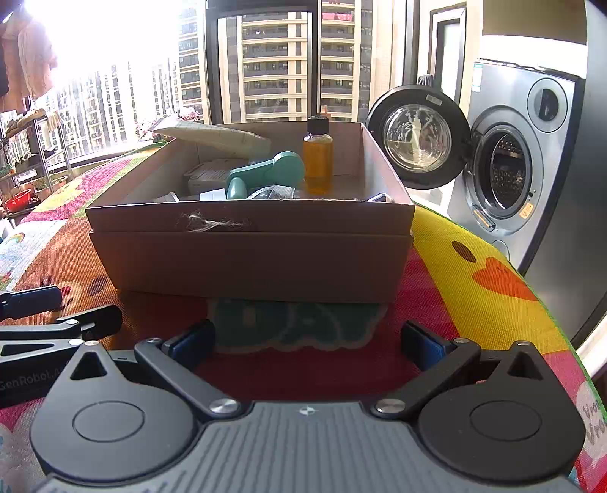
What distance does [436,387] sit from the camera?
0.062 m

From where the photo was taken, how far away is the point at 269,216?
133mm

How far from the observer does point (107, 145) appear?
1.822 m

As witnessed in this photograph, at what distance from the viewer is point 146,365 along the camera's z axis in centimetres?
7.3

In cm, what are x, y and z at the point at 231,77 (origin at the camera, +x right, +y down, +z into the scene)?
(-51.7, -122.0, 159.5)

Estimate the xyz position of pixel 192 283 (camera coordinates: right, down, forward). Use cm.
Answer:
(-7.1, 1.7, 16.4)

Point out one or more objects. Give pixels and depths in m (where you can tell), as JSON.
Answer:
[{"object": "pink cardboard box", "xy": [250, 262], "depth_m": 0.151}, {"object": "white packet", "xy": [207, 175], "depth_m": 0.267}, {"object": "black cap", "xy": [318, 126], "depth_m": 0.247}, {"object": "silver washing machine", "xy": [508, 178], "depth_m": 0.879}, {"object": "cream tube", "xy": [216, 137], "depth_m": 0.275}, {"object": "metal rack", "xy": [41, 151]}]

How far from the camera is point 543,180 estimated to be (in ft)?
2.097

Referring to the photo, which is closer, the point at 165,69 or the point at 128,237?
the point at 128,237

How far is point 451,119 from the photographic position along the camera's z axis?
3.285 feet

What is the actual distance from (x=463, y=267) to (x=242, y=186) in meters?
0.189

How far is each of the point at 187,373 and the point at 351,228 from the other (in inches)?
3.87

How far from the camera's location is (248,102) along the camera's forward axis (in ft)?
5.663

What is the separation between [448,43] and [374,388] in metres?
1.807

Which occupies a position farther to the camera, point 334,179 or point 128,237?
point 334,179

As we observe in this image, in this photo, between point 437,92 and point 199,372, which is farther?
point 437,92

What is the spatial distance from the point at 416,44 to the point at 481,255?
1954mm

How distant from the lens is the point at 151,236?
0.142 metres
